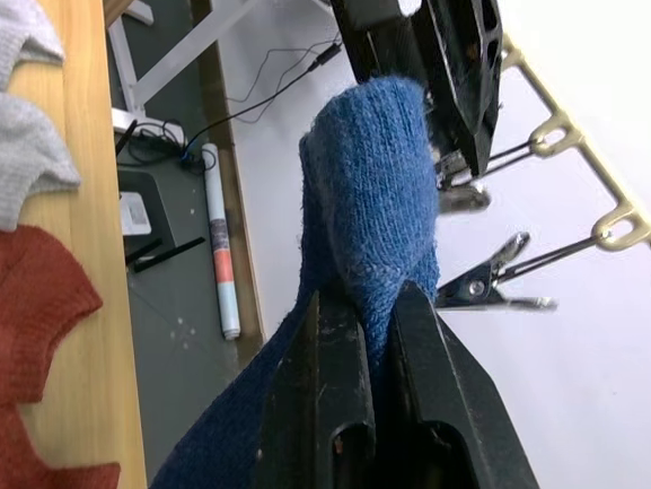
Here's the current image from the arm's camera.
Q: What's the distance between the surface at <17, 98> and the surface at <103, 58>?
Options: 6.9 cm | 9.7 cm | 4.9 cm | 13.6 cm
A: 9.7 cm
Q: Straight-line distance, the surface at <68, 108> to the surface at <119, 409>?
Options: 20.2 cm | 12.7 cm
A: 20.2 cm
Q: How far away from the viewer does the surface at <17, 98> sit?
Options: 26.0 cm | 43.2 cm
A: 26.0 cm
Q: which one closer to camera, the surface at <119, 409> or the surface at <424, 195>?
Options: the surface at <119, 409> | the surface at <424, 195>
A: the surface at <424, 195>
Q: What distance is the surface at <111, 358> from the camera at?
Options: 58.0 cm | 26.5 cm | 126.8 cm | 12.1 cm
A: 26.5 cm
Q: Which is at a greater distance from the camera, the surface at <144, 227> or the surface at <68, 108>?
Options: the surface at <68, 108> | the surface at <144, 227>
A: the surface at <144, 227>
